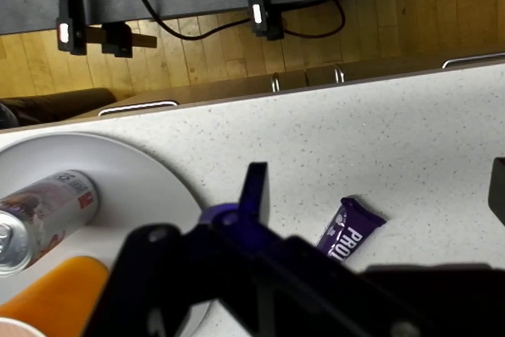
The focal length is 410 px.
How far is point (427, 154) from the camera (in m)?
0.41
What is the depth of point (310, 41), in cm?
123.7
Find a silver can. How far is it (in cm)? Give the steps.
Location: (21, 227)
Edges: (14, 193), (47, 251)
Apparent size = sqrt((47 - 14)**2 + (251 - 193)**2) = 67 px
True size ~ 5.4 cm
Depth = focal length * true size / apparent size = 410 * 5.4 / 67 = 33.0 cm
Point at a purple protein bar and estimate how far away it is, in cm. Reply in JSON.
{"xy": [355, 223], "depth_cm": 40.5}
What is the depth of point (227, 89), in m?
1.08
